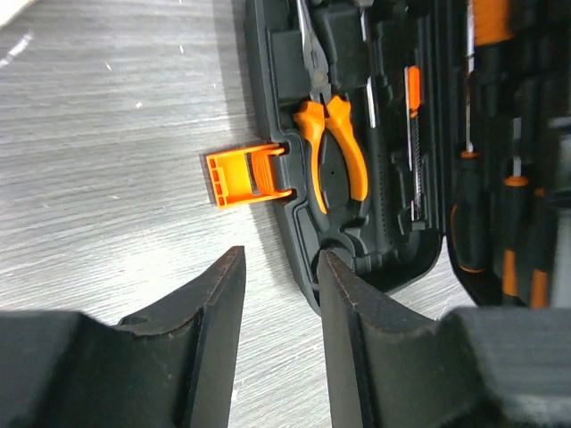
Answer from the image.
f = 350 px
<question>Please estimate how far the black tool case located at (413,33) lies ahead of the gripper tips along its pointing axis.
A) 29.3 centimetres
B) 18.8 centimetres
C) 12.1 centimetres</question>
<answer>B</answer>
<question>Euclidean distance, fingertips → the orange latch?
A) 39.7 centimetres
B) 10.1 centimetres
C) 20.0 centimetres</question>
<answer>B</answer>
<question>The black tool case, left of the hand or right of it?
A) left
B) right</question>
<answer>B</answer>
